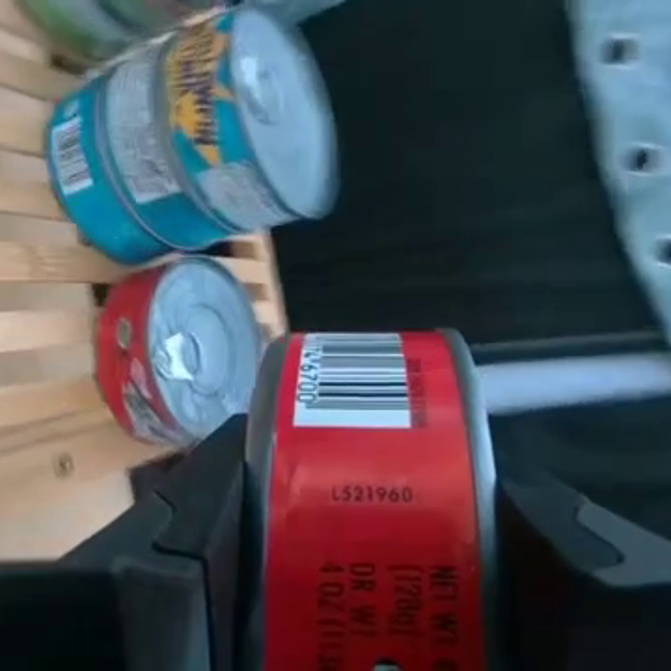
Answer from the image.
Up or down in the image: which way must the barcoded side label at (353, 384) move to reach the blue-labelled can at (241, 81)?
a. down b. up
b.
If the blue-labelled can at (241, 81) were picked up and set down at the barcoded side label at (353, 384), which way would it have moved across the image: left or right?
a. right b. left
a.
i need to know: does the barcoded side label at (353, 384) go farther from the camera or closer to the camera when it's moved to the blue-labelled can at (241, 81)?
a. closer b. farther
b.
